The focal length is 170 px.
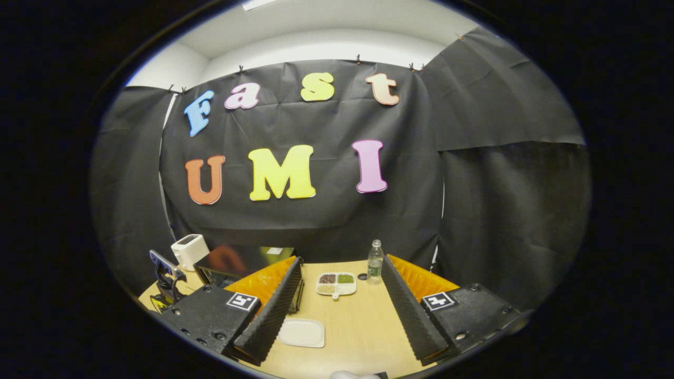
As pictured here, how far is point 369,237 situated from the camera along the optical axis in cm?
90.2

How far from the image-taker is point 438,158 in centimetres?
87.4

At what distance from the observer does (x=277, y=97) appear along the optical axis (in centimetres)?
80.3

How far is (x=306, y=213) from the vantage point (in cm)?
85.9

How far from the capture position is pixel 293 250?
600 mm

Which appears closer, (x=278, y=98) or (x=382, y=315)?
(x=382, y=315)

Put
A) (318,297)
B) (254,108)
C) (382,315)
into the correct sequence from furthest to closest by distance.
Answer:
1. (254,108)
2. (318,297)
3. (382,315)

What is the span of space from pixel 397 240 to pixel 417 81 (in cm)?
122.4

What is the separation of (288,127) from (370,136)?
45.4 centimetres

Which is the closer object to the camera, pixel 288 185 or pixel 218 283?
pixel 218 283

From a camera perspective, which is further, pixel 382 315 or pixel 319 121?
pixel 319 121

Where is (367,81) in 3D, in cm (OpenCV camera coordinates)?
(18.8, -80.4, 82.5)

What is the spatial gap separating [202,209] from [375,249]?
0.97 meters

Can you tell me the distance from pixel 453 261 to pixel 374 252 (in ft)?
2.00

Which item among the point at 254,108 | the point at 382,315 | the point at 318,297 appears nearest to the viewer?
the point at 382,315

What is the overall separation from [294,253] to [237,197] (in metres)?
0.50

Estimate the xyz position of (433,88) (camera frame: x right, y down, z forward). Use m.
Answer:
(0.617, -0.774, 0.745)

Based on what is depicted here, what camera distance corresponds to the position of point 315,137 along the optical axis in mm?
854

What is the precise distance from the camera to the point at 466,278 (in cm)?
60.0

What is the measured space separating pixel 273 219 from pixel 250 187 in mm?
233

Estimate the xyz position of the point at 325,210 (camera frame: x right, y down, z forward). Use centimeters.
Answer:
(-6.6, 10.0, 86.2)

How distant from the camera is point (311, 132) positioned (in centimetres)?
85.0

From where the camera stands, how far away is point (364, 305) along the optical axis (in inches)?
18.76
